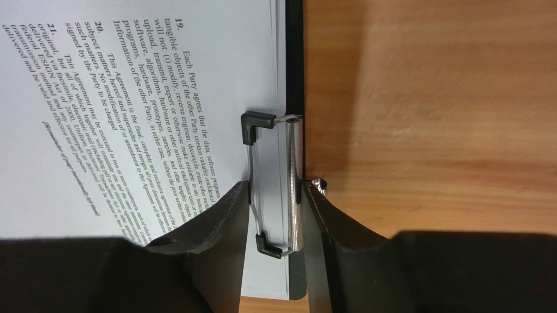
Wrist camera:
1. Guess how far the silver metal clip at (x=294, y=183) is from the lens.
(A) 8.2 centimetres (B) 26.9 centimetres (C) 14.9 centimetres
C
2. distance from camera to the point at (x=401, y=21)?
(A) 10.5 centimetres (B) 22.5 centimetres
A
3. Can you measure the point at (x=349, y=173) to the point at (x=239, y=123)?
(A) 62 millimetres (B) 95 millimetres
A
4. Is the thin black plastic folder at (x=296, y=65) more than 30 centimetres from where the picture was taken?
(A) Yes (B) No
B
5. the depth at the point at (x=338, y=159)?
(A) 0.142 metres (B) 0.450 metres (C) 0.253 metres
A
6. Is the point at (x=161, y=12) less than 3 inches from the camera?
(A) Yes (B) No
B
